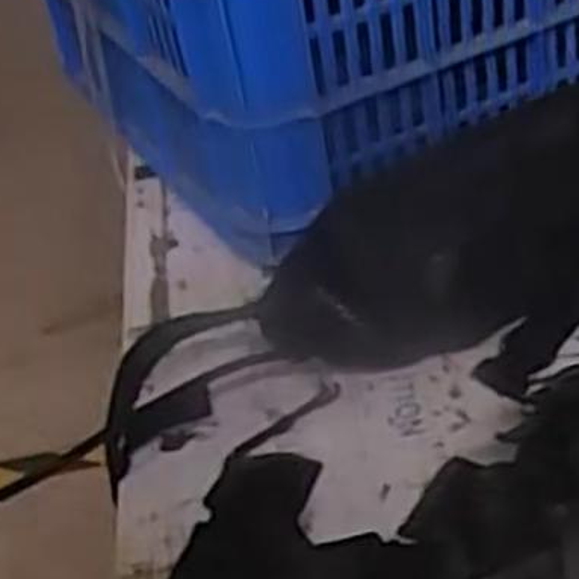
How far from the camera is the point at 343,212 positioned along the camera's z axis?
2.006ft

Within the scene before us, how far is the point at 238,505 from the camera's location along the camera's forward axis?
58.3 centimetres

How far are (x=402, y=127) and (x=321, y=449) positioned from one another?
9.50 inches

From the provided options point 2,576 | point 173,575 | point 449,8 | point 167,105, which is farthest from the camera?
point 2,576

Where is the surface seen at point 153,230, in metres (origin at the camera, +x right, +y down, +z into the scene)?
(-0.094, -0.041, 0.823)

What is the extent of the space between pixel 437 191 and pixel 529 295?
0.09m

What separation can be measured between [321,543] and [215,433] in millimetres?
107

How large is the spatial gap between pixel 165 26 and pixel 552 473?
40.2 cm

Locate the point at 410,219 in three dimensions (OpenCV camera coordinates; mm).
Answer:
(63, -36, 599)

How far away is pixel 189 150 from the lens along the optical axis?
81.3 centimetres

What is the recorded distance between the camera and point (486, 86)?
0.75m

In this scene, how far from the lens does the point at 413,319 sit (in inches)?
24.72

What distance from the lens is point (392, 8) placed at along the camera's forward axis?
2.290 feet

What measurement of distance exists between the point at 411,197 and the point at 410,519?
163 millimetres

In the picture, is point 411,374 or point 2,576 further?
point 2,576

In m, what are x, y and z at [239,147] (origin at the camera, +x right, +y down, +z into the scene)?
(-0.031, -0.090, 0.748)

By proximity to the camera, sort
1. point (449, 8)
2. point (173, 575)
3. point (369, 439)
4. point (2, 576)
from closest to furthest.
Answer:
point (173, 575), point (369, 439), point (449, 8), point (2, 576)

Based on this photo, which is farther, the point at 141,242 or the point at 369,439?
the point at 141,242

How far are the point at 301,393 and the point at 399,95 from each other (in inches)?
8.32

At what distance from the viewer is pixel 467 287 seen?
0.63 m

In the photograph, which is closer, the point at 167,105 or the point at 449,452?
the point at 449,452

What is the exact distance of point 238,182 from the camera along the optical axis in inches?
31.13

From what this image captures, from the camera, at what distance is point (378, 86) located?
72.4cm
